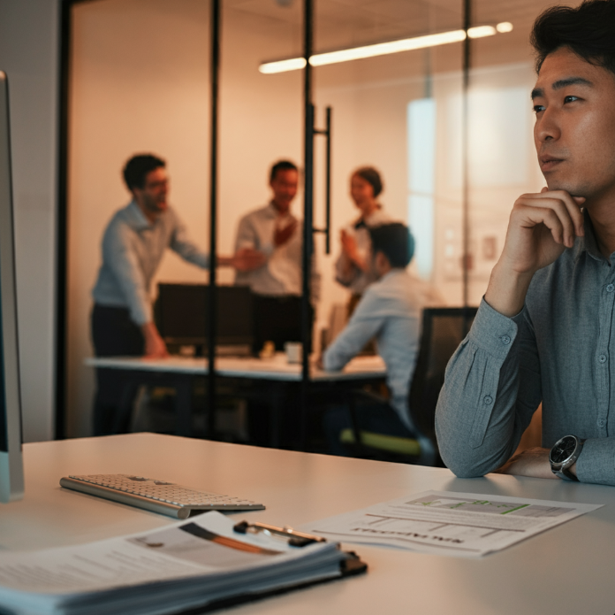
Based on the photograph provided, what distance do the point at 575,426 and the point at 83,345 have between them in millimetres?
3955

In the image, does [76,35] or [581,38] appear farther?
[76,35]

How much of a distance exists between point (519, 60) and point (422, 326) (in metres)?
1.20

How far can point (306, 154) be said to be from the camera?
3.99 m

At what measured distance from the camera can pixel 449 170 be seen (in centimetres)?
359

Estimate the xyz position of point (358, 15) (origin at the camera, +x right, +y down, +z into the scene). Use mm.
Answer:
(242, -1391, 3867)

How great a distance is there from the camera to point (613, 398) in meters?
1.54

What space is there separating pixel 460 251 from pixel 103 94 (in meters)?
2.60

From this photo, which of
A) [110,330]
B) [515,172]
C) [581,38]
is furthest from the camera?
[110,330]

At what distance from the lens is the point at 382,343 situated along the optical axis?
374 centimetres

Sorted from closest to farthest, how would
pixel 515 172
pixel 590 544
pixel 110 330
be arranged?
pixel 590 544
pixel 515 172
pixel 110 330

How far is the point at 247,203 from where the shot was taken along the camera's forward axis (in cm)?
432

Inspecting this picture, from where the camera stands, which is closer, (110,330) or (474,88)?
(474,88)

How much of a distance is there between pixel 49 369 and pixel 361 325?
229cm

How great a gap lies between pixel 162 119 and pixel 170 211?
21.5 inches

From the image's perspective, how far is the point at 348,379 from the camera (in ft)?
12.7

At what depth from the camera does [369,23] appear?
3.84m

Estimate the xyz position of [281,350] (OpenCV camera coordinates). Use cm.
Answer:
(-13, 22, 412)

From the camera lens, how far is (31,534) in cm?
97

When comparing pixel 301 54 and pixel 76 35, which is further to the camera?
pixel 76 35

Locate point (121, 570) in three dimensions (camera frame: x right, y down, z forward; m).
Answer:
(-0.17, 0.24, 0.74)

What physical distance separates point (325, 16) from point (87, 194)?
1899mm

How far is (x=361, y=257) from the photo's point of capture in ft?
12.5
